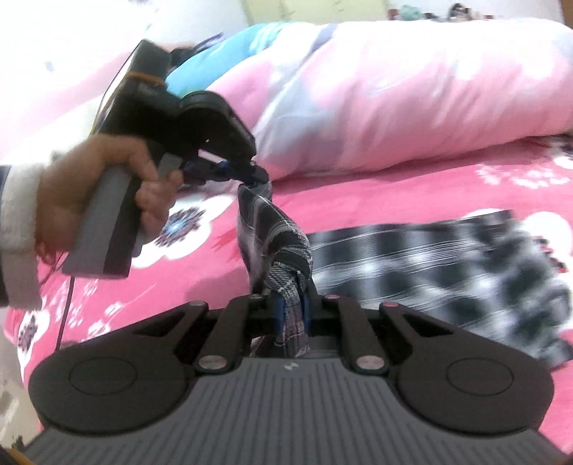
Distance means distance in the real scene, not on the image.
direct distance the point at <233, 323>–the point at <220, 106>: 0.148 metres
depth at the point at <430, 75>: 0.308 metres
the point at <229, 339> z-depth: 0.068 metres
